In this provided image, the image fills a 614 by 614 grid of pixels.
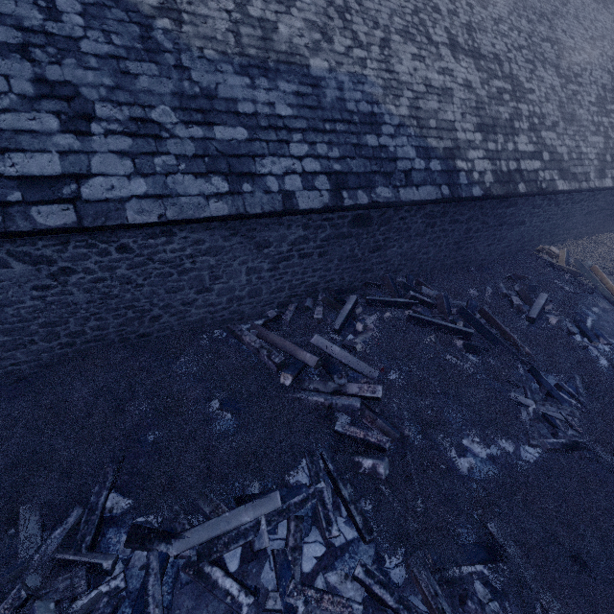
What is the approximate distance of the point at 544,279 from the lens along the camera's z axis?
412 inches

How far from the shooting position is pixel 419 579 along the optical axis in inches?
152

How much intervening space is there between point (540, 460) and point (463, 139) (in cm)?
724

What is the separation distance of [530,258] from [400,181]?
27.3 feet

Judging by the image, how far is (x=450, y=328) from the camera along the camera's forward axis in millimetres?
7379

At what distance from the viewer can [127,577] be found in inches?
143

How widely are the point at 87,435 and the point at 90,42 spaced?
216 inches

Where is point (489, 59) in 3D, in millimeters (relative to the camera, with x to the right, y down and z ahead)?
(5130, -6961, 8617)

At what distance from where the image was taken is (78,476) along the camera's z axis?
4160mm

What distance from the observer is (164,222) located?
4.45 meters

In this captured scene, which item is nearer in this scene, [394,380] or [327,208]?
[327,208]

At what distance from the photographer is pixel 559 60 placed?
35.1 feet

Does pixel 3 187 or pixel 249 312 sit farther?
pixel 249 312

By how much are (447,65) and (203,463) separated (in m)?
10.2

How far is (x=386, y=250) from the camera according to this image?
25.2 feet

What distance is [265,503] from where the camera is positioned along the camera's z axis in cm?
430

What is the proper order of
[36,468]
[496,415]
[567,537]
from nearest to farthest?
[36,468]
[567,537]
[496,415]

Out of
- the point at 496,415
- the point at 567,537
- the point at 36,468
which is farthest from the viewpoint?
the point at 496,415

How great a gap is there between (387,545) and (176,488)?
3.06 meters

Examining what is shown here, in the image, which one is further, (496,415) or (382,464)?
(496,415)

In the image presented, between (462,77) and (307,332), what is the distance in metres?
7.67

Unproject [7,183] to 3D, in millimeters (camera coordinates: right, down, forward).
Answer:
(-3588, -1475, 3674)

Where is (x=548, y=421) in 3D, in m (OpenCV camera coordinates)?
(4.96, 2.36, 6.31)
